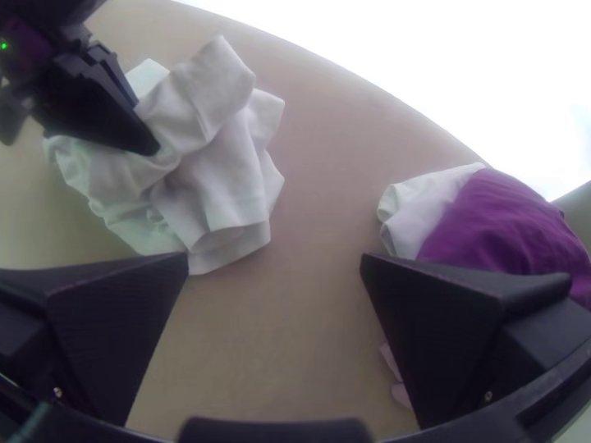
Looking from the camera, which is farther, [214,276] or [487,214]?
[214,276]

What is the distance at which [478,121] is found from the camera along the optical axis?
0.552 m

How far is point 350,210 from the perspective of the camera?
0.329 metres

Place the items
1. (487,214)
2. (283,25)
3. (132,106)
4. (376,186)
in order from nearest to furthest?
(132,106)
(487,214)
(376,186)
(283,25)

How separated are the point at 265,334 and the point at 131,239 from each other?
168mm

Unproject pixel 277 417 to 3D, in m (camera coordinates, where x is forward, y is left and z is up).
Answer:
(0.249, 0.015, -0.213)

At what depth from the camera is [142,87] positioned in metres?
0.305

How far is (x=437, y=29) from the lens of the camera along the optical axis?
1.389 feet

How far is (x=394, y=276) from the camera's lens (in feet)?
0.281

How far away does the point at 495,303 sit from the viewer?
4.5cm

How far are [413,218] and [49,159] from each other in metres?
0.455

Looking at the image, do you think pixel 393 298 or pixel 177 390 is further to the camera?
pixel 177 390

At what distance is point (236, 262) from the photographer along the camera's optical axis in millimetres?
288

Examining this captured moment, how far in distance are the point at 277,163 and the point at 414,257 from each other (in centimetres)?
18.6

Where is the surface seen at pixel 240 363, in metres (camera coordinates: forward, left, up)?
(0.260, 0.053, -0.147)

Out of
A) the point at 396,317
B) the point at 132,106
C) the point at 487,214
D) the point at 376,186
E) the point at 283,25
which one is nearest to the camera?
the point at 396,317

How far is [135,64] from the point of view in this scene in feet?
1.077

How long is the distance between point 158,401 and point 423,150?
0.469m

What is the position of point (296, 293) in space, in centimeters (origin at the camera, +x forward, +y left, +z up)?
(29.1, -0.2, -7.6)

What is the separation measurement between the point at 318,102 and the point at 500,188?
26.0 cm

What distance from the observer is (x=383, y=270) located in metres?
0.093

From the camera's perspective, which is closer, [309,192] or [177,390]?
[177,390]

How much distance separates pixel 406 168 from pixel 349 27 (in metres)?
0.382
